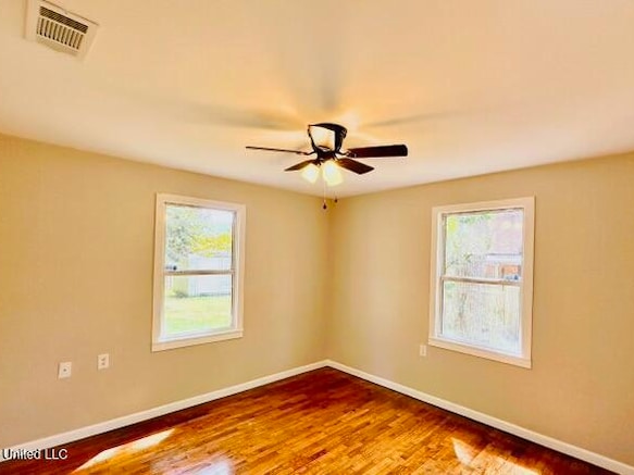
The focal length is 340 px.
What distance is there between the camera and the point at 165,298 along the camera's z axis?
3.40 metres

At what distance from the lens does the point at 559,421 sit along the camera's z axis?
2.84 metres

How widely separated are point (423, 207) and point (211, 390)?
307 centimetres

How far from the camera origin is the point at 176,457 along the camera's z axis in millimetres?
2609

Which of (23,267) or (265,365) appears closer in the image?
(23,267)

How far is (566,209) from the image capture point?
2875 mm

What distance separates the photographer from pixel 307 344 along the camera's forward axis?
465 centimetres

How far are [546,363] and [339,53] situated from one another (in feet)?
9.91

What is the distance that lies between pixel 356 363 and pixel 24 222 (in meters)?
3.78

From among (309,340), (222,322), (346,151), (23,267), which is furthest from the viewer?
(309,340)

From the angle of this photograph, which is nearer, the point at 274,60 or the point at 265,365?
the point at 274,60

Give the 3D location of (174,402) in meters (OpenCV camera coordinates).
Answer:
(-1.41, 1.63, 3.37)

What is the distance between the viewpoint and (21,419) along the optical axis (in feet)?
8.44

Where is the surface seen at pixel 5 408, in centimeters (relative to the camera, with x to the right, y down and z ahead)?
(-230, 126, 252)

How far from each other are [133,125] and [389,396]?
362 cm

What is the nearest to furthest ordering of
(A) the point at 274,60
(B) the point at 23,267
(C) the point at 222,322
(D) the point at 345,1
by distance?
(D) the point at 345,1 < (A) the point at 274,60 < (B) the point at 23,267 < (C) the point at 222,322

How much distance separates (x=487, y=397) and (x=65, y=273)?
390cm

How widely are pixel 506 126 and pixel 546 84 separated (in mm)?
557

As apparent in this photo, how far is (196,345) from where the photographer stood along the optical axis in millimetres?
3554

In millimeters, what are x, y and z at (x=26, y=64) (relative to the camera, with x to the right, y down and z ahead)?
(-1325, -788, 1556)

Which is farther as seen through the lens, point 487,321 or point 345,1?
point 487,321

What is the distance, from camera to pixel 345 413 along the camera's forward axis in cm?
341

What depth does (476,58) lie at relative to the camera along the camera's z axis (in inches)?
57.2
